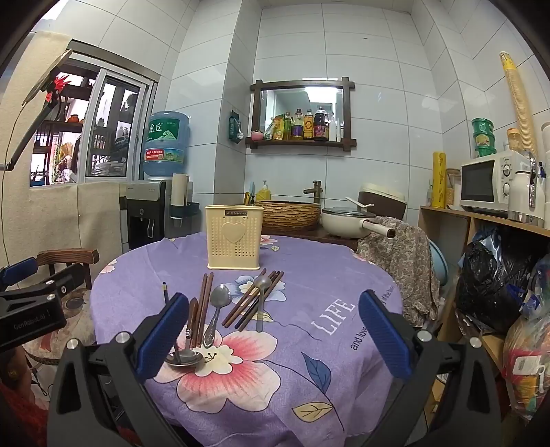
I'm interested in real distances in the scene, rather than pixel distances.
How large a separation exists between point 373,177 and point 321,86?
0.749 metres

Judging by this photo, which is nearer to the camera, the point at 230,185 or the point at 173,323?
the point at 173,323

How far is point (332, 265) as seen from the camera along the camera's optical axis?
544 mm

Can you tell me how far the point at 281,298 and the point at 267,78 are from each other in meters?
1.638

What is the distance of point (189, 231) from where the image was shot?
1.219 meters

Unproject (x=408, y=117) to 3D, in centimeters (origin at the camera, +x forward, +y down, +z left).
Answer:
(109.7, -81.4, -93.9)

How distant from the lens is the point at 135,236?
105.8 cm

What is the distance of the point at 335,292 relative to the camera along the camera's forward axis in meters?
0.392

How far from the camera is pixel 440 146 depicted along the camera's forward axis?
1.057 metres

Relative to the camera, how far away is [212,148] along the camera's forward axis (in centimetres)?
111.5

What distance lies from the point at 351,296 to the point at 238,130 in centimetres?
119.1

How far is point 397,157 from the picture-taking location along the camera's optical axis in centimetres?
118.7

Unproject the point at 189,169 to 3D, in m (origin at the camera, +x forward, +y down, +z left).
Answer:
(1.178, -0.391, 0.522)

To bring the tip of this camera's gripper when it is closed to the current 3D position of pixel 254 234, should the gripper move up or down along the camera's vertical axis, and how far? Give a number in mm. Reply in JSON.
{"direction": "up", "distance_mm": 32}

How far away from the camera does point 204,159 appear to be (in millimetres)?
1138

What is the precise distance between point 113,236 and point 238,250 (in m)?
0.963

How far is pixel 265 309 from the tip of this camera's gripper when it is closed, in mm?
224

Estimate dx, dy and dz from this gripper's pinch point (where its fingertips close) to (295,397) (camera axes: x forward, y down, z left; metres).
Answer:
(0.038, 0.132, -0.020)

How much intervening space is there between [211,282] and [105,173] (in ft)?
3.630

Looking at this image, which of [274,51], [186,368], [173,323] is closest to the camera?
[173,323]

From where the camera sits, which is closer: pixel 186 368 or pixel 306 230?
pixel 186 368

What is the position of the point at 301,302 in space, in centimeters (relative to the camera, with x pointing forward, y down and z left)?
(35.8, 12.3, -4.7)

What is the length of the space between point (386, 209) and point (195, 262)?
0.994 metres

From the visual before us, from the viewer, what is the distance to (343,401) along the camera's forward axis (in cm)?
17.2

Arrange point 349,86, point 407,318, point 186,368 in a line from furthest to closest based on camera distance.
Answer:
point 349,86 → point 407,318 → point 186,368

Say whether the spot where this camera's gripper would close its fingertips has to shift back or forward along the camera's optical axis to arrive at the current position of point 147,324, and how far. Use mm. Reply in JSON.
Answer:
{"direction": "back", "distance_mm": 56}

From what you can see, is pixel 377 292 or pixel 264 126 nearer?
pixel 377 292
